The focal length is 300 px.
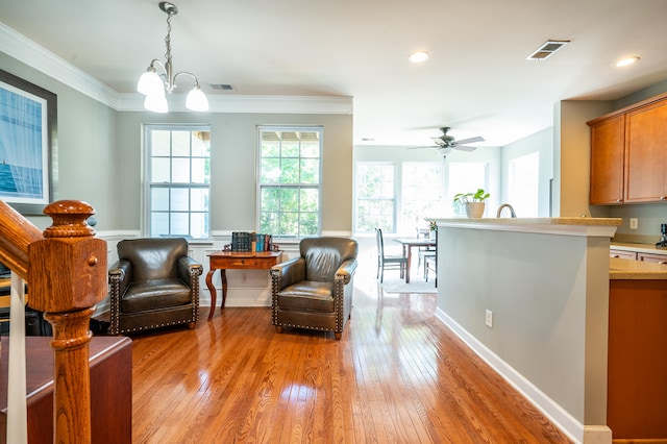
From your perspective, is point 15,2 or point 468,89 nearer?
point 15,2

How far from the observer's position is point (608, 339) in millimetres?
1568

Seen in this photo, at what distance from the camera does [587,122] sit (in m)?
3.92

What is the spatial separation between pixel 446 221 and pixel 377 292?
1.94 m

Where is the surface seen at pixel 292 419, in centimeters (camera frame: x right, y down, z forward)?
(-24, 115, 173)

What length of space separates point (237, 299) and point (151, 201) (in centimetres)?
176

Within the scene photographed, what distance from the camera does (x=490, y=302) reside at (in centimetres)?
245

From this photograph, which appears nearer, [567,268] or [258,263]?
[567,268]

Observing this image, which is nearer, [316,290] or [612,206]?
[316,290]

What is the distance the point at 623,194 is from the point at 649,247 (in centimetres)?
70

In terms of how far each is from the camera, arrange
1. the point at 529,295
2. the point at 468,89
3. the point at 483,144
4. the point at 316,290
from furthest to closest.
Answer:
the point at 483,144 > the point at 468,89 > the point at 316,290 > the point at 529,295

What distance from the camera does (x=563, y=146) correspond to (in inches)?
155

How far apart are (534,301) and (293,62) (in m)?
2.96

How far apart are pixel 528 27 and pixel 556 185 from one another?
2.45 metres

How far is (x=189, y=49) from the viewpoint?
2844 mm

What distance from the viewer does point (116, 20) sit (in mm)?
2412

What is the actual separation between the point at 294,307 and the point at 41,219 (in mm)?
2640

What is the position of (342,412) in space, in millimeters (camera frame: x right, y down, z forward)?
(54, 1155, 1804)

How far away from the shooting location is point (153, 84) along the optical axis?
2098 millimetres

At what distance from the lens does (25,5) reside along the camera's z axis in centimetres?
226

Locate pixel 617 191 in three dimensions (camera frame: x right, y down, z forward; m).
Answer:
(3.43, -0.37, 3.59)

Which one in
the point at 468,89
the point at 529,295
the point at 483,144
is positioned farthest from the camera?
the point at 483,144

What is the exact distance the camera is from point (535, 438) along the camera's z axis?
1609mm
